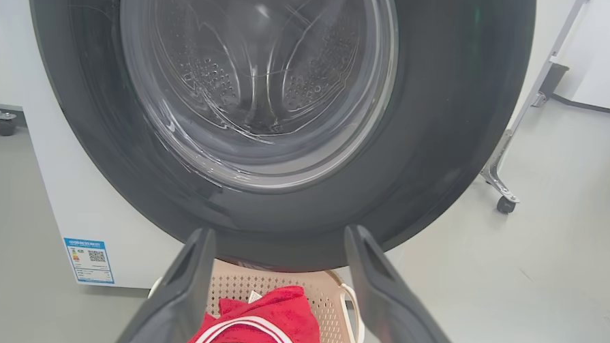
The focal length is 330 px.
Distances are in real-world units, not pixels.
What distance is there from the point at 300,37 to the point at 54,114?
0.335 m

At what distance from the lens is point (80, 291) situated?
510 mm

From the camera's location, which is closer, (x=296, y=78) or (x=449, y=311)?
(x=296, y=78)

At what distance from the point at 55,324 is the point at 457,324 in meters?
0.818

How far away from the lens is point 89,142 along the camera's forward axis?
1.305 feet

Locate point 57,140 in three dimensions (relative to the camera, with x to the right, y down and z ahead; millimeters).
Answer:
(-336, -43, 426)

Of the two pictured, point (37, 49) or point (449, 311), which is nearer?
point (37, 49)

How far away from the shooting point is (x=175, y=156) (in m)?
0.434

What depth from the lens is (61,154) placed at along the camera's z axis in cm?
43.6

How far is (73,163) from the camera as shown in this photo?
0.445 metres

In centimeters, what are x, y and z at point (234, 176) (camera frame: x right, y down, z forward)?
(-9.7, 0.8, 45.3)

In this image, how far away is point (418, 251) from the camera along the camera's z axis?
3.247 ft

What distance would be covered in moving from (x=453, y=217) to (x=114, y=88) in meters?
1.098

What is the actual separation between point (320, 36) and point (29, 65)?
1.161ft

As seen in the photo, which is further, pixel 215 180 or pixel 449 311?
pixel 449 311

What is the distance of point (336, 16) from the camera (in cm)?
41.8

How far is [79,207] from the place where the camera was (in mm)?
478
